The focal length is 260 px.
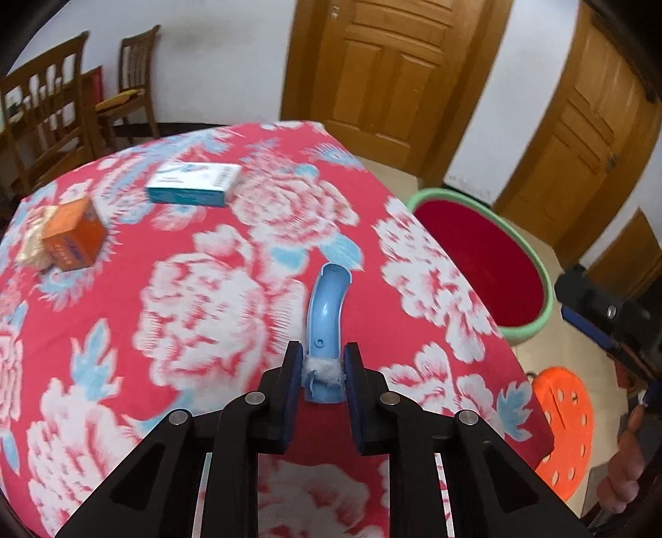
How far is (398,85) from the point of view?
1061 millimetres

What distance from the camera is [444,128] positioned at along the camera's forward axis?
1.101 metres

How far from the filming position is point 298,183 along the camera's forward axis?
254 mm

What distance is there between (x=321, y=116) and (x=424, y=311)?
1563 millimetres

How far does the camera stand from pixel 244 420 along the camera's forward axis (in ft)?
0.201

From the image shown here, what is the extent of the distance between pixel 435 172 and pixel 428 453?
4.814 ft

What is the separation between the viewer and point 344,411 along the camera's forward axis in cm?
13.3

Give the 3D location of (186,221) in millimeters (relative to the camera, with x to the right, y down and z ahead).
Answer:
(-122, -54, 197)

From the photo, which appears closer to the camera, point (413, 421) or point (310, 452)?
point (413, 421)

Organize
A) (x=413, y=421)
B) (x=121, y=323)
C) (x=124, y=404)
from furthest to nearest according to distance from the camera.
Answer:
(x=121, y=323)
(x=124, y=404)
(x=413, y=421)

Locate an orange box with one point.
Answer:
(74, 238)

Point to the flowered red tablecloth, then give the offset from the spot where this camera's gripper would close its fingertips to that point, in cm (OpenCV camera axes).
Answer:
[207,289], offset (-8.1, -3.0, 3.2)

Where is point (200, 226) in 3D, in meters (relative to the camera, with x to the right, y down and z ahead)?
(-0.106, -0.048, 0.195)

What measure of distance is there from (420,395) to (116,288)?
23.0 centimetres

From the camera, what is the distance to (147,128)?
4.325 feet

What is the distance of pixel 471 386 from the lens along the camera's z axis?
15.1 cm

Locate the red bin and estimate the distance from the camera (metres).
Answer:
[488, 256], 0.382 metres

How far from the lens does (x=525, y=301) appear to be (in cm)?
30.0

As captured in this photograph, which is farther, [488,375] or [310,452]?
[488,375]

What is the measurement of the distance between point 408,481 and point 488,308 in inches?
18.06
